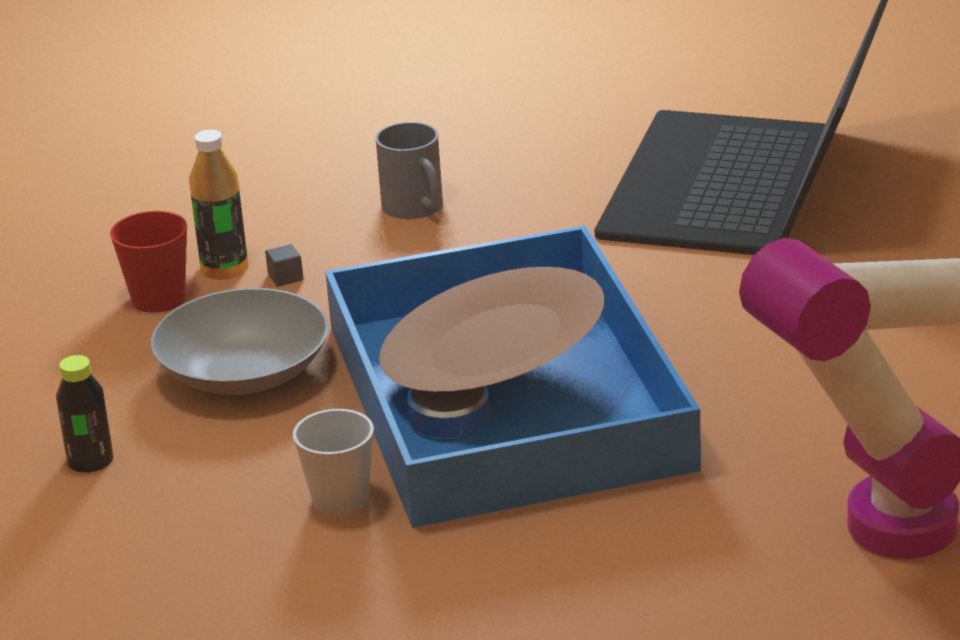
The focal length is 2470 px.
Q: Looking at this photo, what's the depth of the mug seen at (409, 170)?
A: 2.95 meters
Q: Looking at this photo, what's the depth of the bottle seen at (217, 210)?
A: 2.83 meters
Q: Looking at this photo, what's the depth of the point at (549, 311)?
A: 2.65 meters
